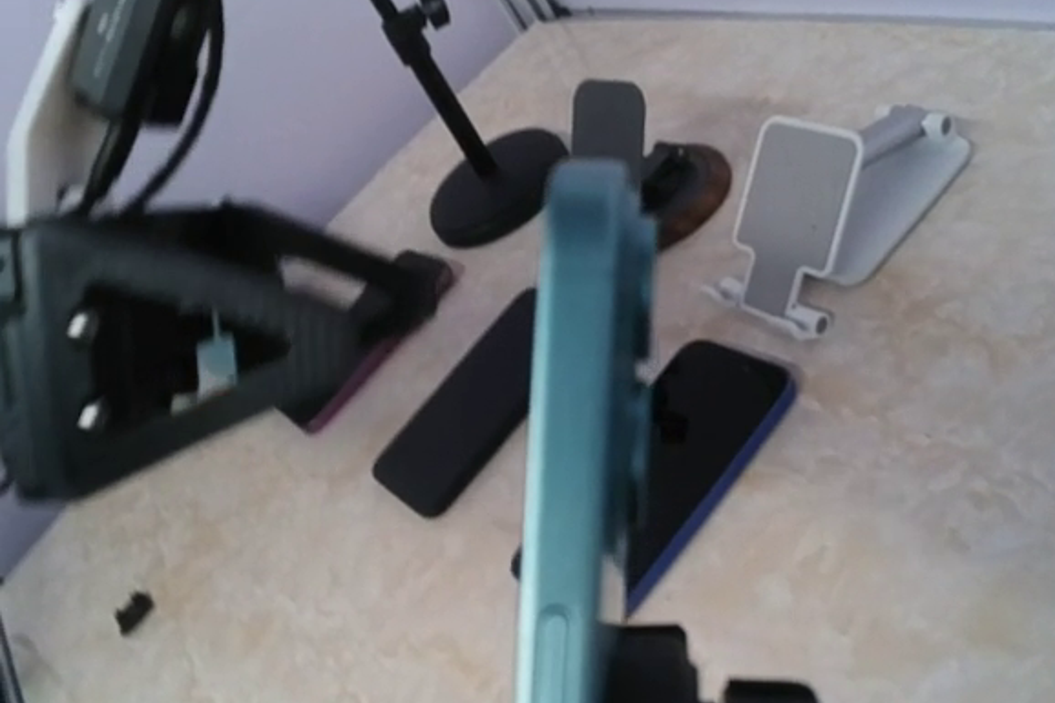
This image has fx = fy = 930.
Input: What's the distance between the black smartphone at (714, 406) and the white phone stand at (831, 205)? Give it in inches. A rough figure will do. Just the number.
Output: 4
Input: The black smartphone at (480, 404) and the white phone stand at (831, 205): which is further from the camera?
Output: black smartphone
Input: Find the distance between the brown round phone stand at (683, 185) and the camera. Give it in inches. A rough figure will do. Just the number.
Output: 21
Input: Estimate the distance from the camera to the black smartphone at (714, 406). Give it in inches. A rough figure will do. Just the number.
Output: 17
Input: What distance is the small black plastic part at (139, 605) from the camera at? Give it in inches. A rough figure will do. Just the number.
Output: 22
